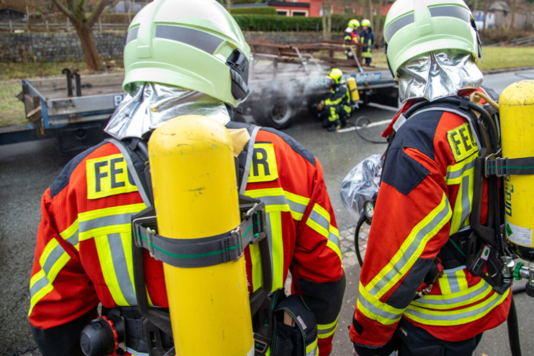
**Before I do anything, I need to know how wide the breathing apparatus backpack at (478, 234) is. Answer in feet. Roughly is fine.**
1 foot

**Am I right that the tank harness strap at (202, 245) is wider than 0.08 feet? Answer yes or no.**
Yes

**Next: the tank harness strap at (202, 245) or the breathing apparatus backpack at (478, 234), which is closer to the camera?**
The tank harness strap

